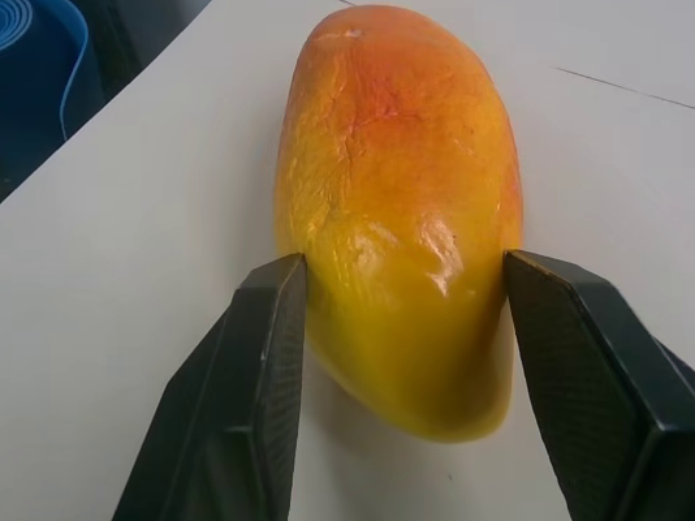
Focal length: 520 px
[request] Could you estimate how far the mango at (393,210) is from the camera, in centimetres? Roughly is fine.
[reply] 9
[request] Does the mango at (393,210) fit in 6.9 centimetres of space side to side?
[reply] yep
